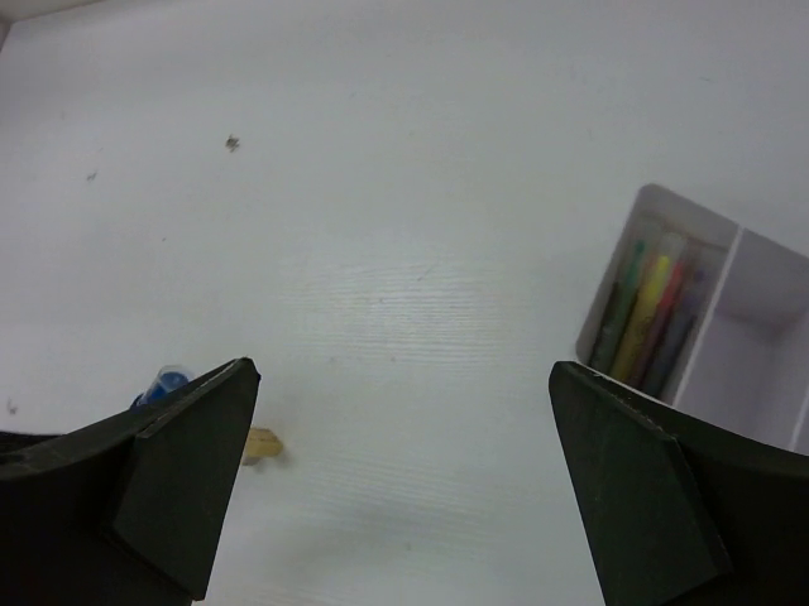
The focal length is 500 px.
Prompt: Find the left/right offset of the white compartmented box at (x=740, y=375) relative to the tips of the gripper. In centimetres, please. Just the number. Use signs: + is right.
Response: 20.9

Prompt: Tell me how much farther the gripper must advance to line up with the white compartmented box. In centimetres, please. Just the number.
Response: 8.4

